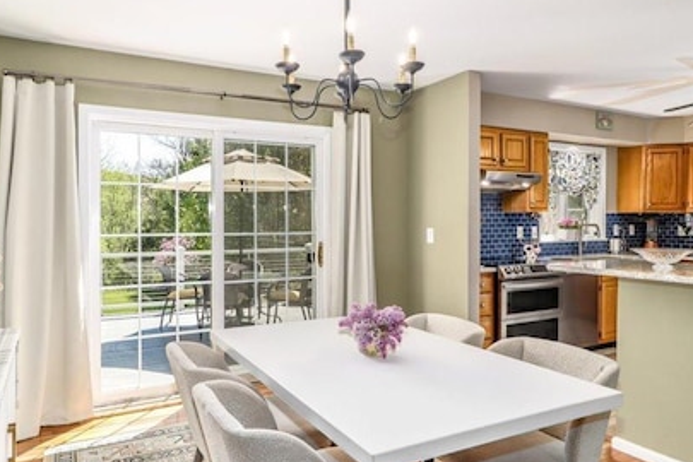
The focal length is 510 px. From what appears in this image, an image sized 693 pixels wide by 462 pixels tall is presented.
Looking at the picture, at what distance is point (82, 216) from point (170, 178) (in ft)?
2.10

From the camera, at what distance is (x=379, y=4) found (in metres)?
2.67

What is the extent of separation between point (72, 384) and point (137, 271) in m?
0.82

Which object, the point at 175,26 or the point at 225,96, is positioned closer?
the point at 175,26

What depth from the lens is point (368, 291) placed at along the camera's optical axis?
13.7 feet

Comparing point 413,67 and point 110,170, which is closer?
point 413,67

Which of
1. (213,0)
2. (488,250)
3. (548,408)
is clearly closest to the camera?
(548,408)

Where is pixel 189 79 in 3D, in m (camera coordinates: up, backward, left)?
(1.08, -3.64, 1.13)

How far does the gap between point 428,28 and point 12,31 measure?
2477mm

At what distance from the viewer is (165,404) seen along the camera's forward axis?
11.7ft

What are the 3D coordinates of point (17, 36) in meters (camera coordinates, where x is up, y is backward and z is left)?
(1.20, -3.11, 2.03)

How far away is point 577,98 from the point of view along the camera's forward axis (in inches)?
188

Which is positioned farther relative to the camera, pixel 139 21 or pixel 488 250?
pixel 488 250

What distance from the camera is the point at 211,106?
3.73 meters

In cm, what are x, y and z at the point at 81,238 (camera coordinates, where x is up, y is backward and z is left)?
(-5, -325, 171)

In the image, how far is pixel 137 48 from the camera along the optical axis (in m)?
3.34

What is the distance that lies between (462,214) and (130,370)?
8.81 feet

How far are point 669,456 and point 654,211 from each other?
3.73m

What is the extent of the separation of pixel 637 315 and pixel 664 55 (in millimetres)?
1859

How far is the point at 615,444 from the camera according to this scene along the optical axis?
3.02 metres

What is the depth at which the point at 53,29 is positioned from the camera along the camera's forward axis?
3.00 m

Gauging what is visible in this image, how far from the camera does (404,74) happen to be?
6.59 feet

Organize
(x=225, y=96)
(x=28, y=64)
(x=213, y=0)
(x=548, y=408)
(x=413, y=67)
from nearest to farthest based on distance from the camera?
(x=548, y=408), (x=413, y=67), (x=213, y=0), (x=28, y=64), (x=225, y=96)
